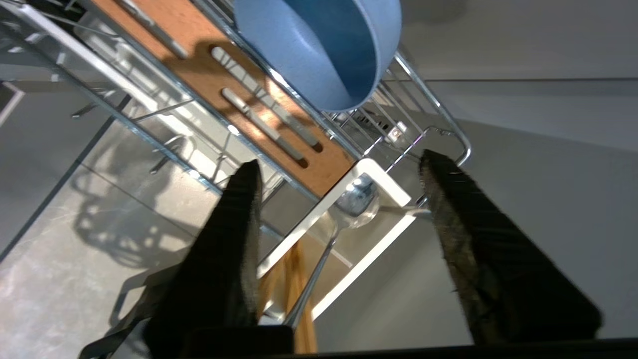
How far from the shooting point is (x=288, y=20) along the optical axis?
28.5cm

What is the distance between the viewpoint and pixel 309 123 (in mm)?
278

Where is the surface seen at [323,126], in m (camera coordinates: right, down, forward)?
(0.004, -0.050, 0.274)

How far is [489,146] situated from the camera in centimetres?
48.7

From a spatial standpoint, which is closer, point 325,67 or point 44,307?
point 325,67

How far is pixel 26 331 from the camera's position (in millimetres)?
867

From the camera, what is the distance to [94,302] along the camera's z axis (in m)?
0.885

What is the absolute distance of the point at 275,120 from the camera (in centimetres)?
27.4

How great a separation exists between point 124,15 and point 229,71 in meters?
0.083

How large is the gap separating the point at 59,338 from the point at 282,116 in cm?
104.2

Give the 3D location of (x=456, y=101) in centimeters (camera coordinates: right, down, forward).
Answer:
(20.5, -12.3, 47.7)

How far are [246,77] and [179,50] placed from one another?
0.055 m

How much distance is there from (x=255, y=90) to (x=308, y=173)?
0.274 ft

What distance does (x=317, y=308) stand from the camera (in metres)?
0.312

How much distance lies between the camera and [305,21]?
0.937 feet

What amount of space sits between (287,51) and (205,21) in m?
0.074

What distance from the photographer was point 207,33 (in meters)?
0.250

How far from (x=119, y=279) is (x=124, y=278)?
0.042 ft

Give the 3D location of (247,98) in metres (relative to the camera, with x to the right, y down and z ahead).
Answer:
(-0.058, -0.071, 0.267)

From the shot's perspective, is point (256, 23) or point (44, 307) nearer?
point (256, 23)
